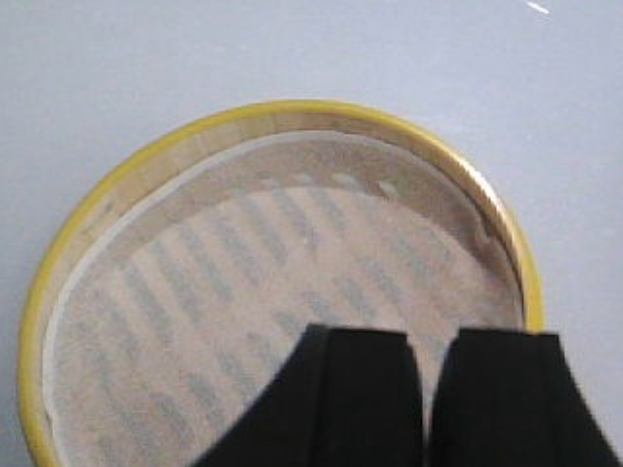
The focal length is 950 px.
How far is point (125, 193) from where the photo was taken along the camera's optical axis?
0.467 m

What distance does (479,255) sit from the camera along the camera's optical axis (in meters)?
0.443

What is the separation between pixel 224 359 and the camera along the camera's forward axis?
443 mm

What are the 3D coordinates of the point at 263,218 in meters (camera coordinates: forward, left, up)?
(0.476, 0.023, 0.007)

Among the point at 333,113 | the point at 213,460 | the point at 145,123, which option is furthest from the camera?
the point at 145,123

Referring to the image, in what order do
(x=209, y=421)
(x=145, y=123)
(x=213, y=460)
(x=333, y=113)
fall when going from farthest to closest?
1. (x=145, y=123)
2. (x=333, y=113)
3. (x=209, y=421)
4. (x=213, y=460)

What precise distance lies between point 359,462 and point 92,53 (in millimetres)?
525

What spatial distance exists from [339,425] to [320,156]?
1.280 feet

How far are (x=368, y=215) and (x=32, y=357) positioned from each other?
162 millimetres

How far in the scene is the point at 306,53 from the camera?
1.835 feet

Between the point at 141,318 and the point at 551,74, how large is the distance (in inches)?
10.17

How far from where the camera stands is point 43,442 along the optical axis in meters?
0.396

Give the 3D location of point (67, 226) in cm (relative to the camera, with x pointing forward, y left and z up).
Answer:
(44.2, 10.7, 0.4)

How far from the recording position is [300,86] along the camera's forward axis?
21.58 inches

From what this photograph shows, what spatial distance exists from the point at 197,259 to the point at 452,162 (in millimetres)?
132

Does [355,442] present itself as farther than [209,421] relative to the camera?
No

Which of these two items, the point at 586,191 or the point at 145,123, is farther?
the point at 145,123

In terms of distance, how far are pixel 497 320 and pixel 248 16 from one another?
0.259m

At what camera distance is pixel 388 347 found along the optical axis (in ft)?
0.362

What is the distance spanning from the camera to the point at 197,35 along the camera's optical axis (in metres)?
0.577

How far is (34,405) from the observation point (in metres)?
0.406

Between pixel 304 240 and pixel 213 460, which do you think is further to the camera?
pixel 304 240

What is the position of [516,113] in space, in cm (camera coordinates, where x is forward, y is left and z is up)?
(51.7, -11.3, 6.6)
